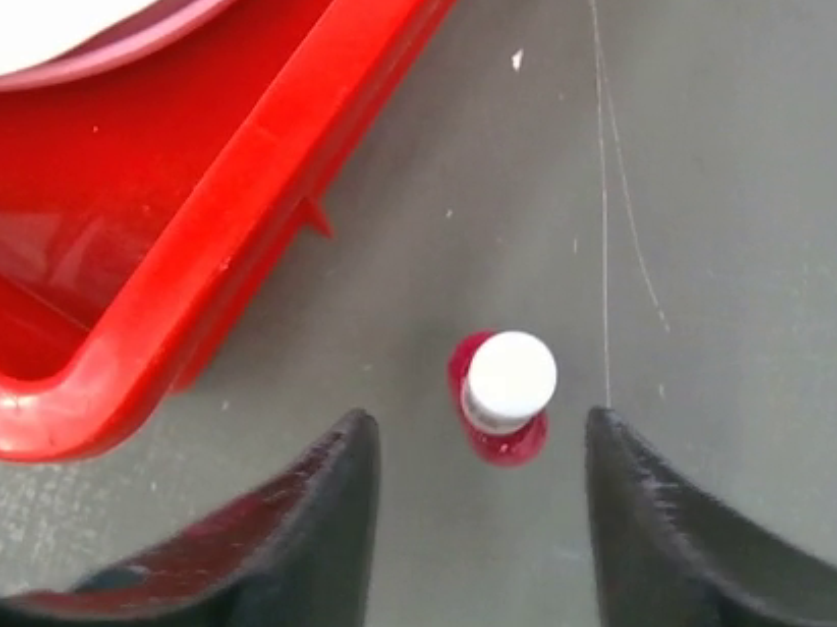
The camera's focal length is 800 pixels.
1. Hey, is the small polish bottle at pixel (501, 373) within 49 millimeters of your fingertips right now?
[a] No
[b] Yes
b
